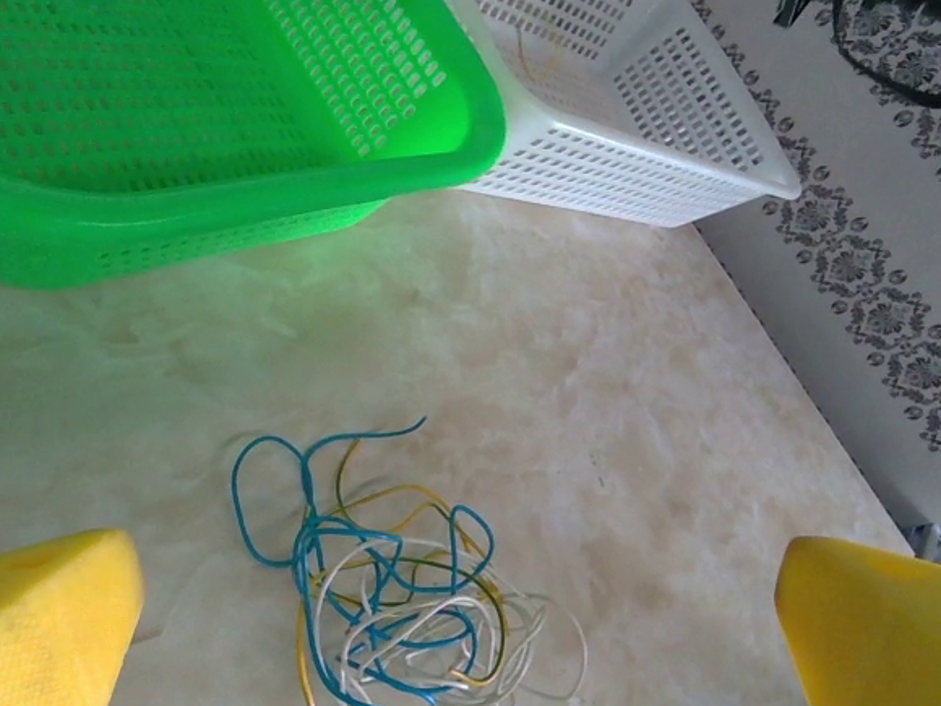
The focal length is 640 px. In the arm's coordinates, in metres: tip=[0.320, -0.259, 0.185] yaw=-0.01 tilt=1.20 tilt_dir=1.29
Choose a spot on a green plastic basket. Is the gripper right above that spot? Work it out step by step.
Green plastic basket: pixel (163, 101)
Where the gripper would land: (157, 698)
Offset right in the picture ≈ -0.074 m
Offset up in the picture ≈ 0.253 m
Picture right, in the arm's axes = (cos(yaw), sin(yaw)) = (cos(-0.01), sin(-0.01)) = (1.000, -0.010)
Picture up, in the arm's axes = (-sin(yaw), cos(yaw)) = (0.010, 1.000)
Move = offset right · picture right + offset up · picture up = -0.074 · (1.000, -0.010) + 0.253 · (0.010, 1.000) = (-0.071, 0.254) m
Goal = tip + move = (0.320, -0.259) + (-0.071, 0.254) = (0.249, -0.005) m
Distance to move = √((-0.071)² + 0.254²) = 0.264 m
Lined up (within 0.02 m)? 0.264 ≥ 0.02, so no
